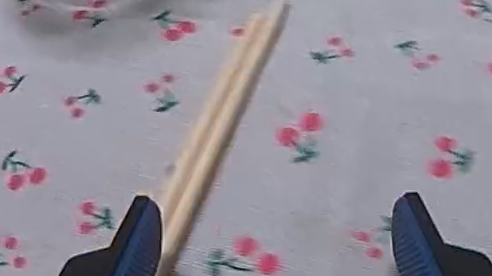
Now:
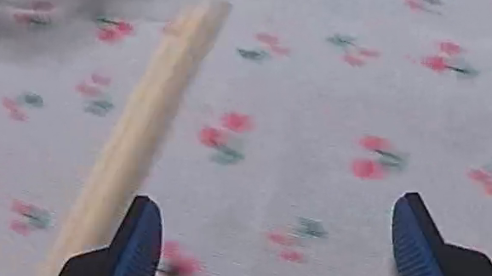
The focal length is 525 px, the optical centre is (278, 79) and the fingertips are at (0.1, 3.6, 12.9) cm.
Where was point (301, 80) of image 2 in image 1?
[373, 83]
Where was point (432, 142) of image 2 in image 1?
out of view
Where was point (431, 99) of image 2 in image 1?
out of view
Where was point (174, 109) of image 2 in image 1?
[248, 109]
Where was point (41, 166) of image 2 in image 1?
[102, 164]
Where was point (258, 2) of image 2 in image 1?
[323, 6]
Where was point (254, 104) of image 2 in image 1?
[328, 105]
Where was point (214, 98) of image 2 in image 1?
[289, 99]
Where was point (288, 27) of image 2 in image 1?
[355, 31]
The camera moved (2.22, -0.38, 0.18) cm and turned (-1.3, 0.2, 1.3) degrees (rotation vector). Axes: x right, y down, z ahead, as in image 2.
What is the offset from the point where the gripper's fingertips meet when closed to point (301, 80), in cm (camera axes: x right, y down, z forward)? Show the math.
Match in image 1: (373, 83)
Lens distortion: small
Without the rotation = (373, 83) rotated by (1.3, -0.2, -1.3) degrees = (371, 69)
Parallax in x = 371 - 301 = 70 px
Pixels from centre = 371 - 278 = 93 px
Depth = (focal length * move right - pixels from centre * move ahead) / parallax = (525 * 2.22 - 93 * 0.18) / 70 = (1165.5 - 16.74) / 70 = 1148.76 / 70 = 16.4 cm
Right of the camera = (x - centre x) * depth / focal length = (301 - 278) * 16.4 / 525 = 0.7 cm
Down from the camera = (y - centre y) * depth / focal length = (80 - 79) * 16.4 / 525 = 0.0 cm
Offset = (right, down, depth) - fingertips = (0.7, 0.0, 16.4) - (0.1, 3.6, 12.9) = (0.6, -3.6, 3.5) cm
Would the fingertips close on that exact spot? no
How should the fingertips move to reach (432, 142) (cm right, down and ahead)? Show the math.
Match in image 1: out of view, so can't triangulate
Depth by eye: about 15.0 cm
Right of the camera: about 4.6 cm
Down from the camera: about 1.9 cm
Offset = (right, down, depth) - fingertips = (4.6, 1.9, 15.0) - (0.1, 3.6, 12.9) = (4.5, -1.7, 2.1) cm
Would the fingertips close on that exact spot? no
